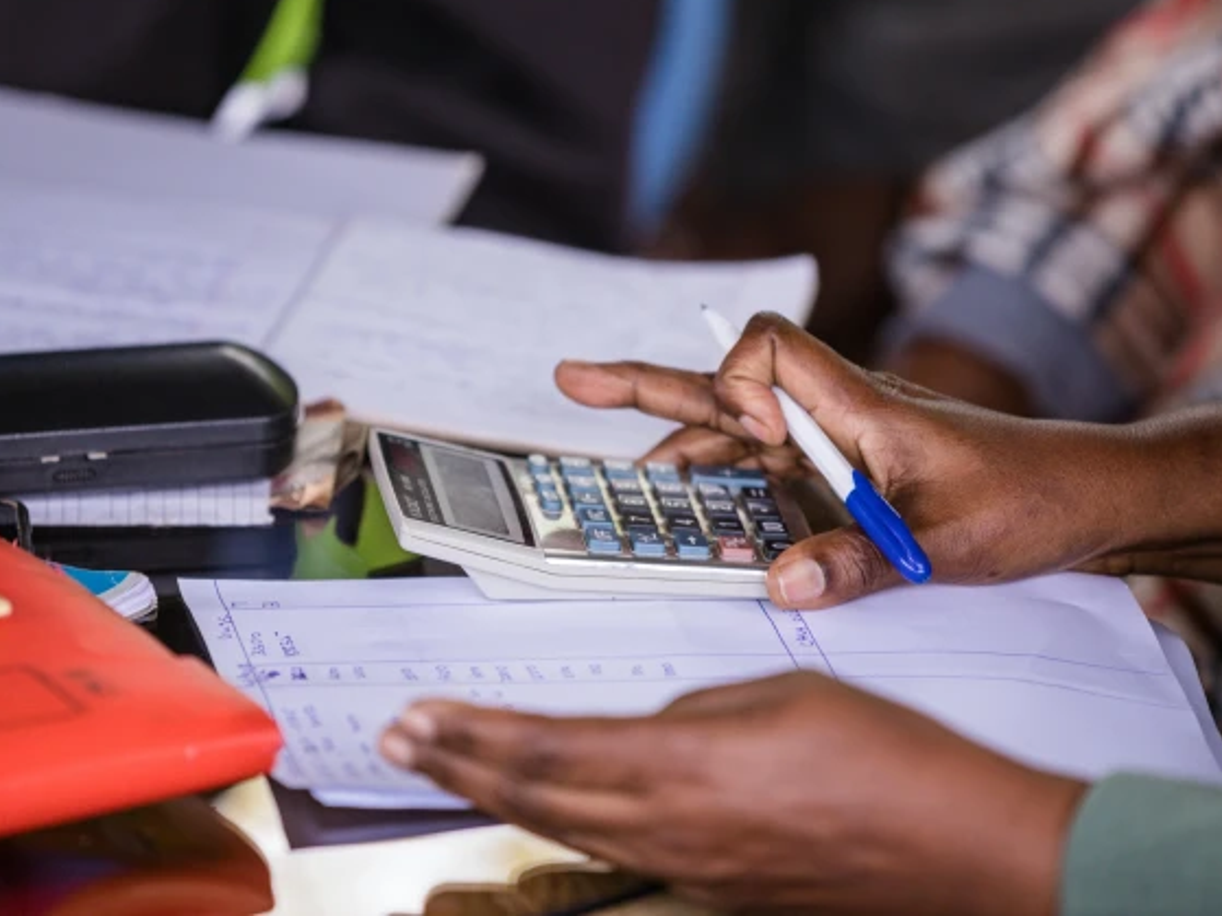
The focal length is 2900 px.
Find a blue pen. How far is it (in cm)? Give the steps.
Pixel: (842, 477)
Edges: (705, 307), (927, 580)
Size in pixels = √((927 − 705)² + (580 − 307)²) = 352 px
Physical size ≈ 12.4 cm
Depth = focal length × physical size / size in pixels = 2900 × 12.4 / 352 = 102.2 cm
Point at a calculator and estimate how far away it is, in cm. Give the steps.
Pixel: (584, 521)
Edges: (383, 499), (799, 538)
Size in pixels = √((799 − 383)² + (538 − 499)²) = 418 px
Physical size ≈ 14.8 cm
Depth = focal length × physical size / size in pixels = 2900 × 14.8 / 418 = 102.7 cm
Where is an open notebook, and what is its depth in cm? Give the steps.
Pixel: (661, 654)
Edges: (206, 646), (1203, 707)
Size in pixels = √((1203 − 206)² + (707 − 646)²) = 999 px
Physical size ≈ 33.6 cm
Depth = focal length × physical size / size in pixels = 2900 × 33.6 / 999 = 97.5 cm
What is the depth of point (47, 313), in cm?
123.2
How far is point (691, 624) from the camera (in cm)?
99.6
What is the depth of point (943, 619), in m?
1.013
